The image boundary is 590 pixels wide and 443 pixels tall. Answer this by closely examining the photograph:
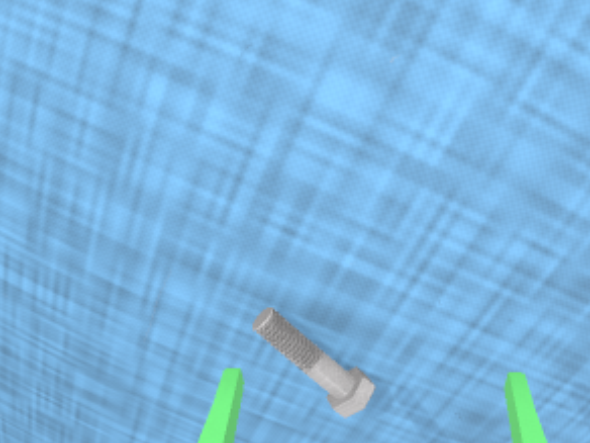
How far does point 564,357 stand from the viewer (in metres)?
0.216

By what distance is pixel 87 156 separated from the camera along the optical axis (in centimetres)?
21.0

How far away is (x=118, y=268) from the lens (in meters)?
0.235

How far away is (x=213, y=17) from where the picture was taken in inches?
6.89

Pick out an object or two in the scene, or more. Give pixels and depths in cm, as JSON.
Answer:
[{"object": "bolt", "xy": [312, 359], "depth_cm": 22.3}]

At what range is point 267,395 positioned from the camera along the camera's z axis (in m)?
0.257

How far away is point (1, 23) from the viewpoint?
0.619 ft

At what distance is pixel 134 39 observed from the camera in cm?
18.3
